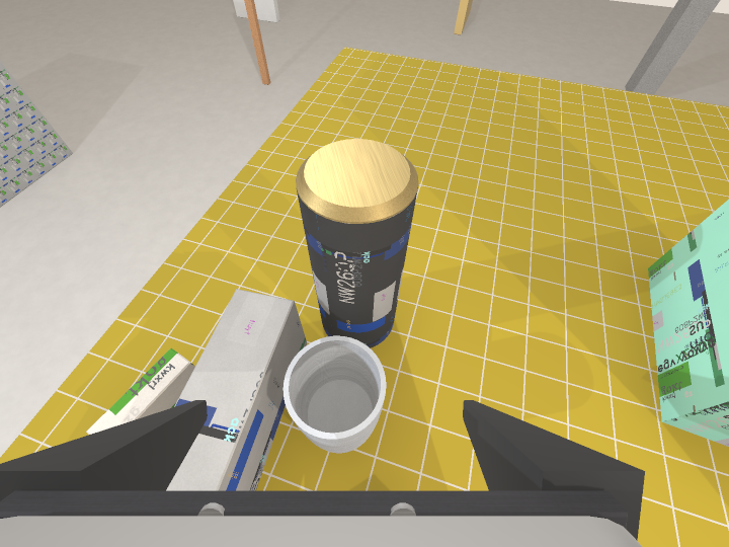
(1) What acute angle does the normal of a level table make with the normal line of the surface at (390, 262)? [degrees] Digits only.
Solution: 90
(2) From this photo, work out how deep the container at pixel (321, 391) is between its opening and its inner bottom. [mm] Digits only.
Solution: 57
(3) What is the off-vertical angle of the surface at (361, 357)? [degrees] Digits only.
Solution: 1
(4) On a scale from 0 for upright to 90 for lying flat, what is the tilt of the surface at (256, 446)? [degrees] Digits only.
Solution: 0
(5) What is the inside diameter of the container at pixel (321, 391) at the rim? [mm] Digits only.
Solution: 45
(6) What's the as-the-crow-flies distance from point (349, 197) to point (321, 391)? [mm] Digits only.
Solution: 137
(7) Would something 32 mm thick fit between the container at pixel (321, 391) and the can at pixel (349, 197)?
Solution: No
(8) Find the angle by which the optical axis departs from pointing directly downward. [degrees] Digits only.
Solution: 35
